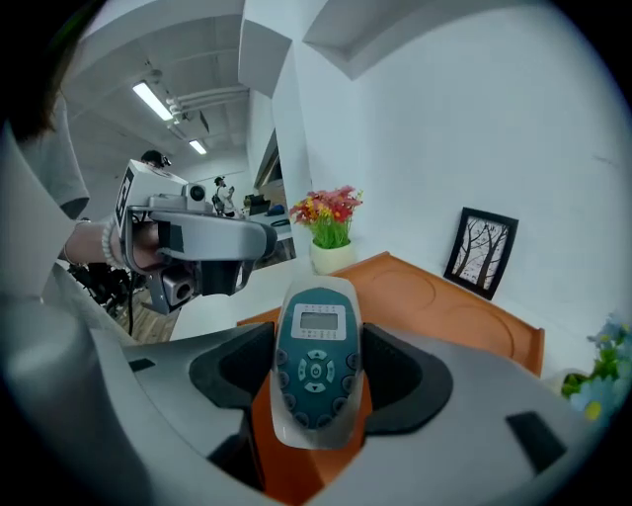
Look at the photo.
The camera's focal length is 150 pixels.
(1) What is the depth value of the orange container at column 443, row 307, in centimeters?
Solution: ~13.2 cm.
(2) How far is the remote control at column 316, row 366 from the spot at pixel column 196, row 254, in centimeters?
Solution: ~9.6 cm.
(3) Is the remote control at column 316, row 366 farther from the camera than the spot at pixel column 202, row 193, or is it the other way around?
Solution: The spot at pixel column 202, row 193.
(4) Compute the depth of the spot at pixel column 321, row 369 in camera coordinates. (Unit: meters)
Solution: ~0.068 m.
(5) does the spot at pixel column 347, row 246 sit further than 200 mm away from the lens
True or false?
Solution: True.
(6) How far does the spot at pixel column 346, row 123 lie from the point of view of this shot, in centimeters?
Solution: ~38.3 cm.
